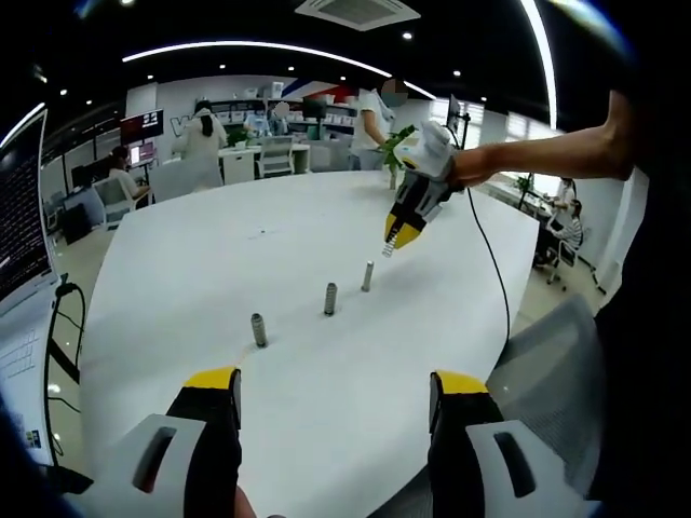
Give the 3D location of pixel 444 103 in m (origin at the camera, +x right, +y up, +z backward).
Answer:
(2.797, 4.454, -4.466)

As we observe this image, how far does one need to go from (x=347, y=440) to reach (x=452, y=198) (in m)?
1.309

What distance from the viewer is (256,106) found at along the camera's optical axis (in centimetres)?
425.3

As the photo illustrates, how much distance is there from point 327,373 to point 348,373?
0.026 m

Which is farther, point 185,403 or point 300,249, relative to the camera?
point 300,249

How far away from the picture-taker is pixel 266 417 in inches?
8.20

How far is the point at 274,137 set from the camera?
2598 millimetres

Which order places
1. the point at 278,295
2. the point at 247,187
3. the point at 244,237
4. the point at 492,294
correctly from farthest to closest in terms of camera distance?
the point at 247,187 → the point at 244,237 → the point at 492,294 → the point at 278,295

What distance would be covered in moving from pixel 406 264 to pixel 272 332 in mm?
329

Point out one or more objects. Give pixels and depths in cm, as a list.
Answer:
- end pin (367,276): 39.7 cm

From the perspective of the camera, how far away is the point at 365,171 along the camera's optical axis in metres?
1.479

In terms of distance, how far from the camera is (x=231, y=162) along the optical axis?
8.024ft

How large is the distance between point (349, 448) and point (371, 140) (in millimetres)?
1686

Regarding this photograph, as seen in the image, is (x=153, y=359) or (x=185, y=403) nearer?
(x=185, y=403)

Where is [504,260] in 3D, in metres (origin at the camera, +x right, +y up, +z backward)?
(0.521, 0.026, -0.587)

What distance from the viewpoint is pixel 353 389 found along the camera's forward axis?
25.4 cm

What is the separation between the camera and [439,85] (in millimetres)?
4010

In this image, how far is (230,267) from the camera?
433 mm
